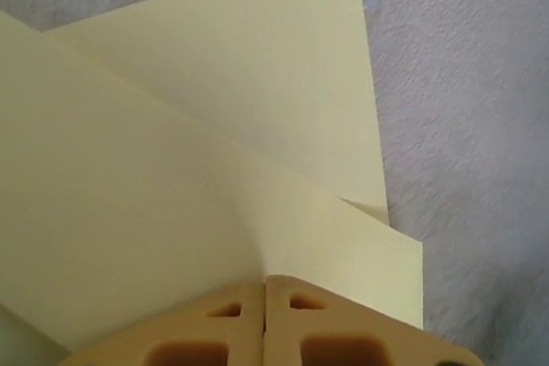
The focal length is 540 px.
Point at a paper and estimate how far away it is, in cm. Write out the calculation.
Location: (90, 205)
Endpoints: (37, 327), (162, 103)
Apparent size = √((162 - 37)² + (327 - 103)²) = 257 px
Actual size ≈ 3.3 cm
Depth = focal length × actual size / apparent size = 540 × 3.3 / 257 = 6.9 cm
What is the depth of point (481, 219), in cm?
13.3
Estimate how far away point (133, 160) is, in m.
0.07
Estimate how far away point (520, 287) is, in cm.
15.4
